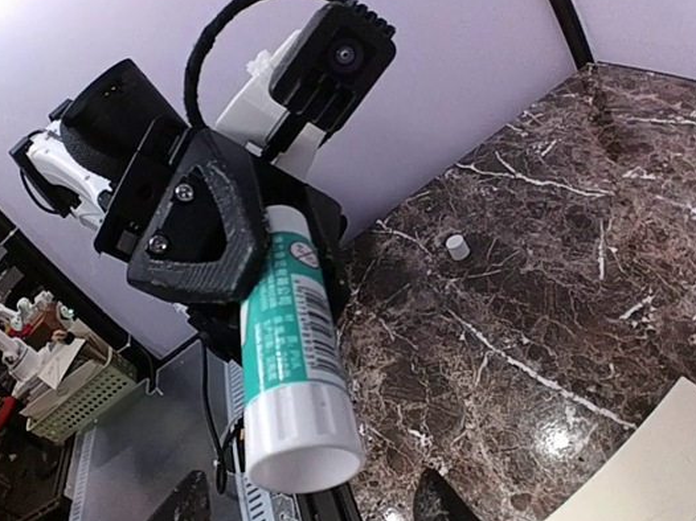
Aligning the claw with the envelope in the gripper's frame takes 0.244 m to the right and 0.157 m down.
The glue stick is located 0.033 m from the end effector's fingertips.
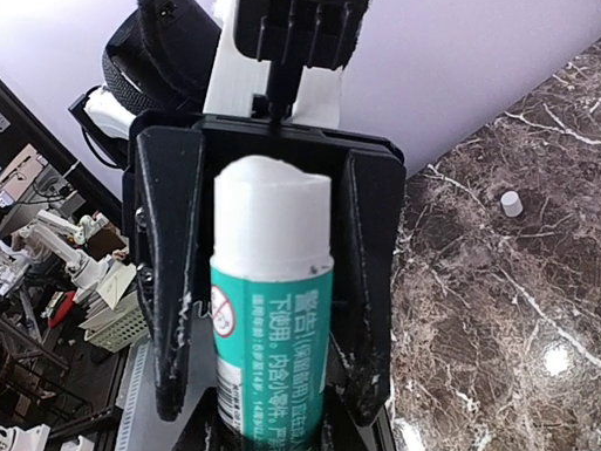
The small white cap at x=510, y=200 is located 0.447 m from the end effector's fingertips.
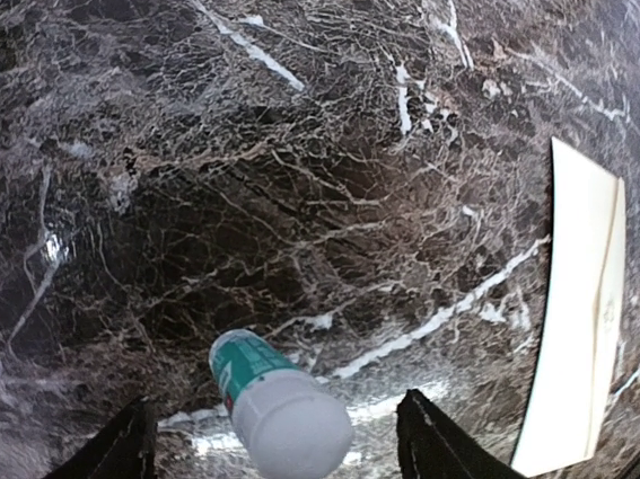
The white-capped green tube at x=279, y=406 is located 0.029 m from the end effector's fingertips.
